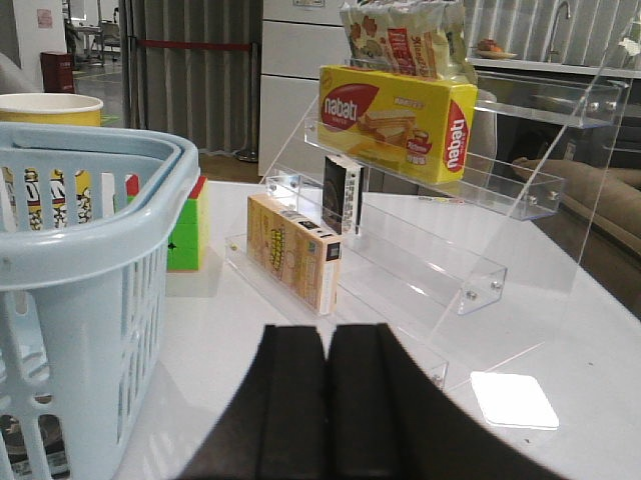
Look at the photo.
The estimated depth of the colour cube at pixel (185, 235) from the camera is 21.9 inches.
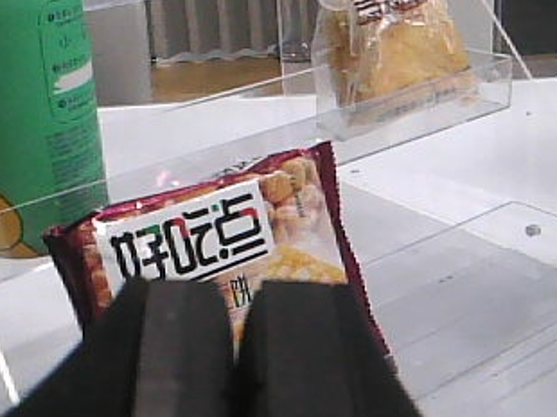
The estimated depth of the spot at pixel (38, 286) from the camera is 23.1 inches.
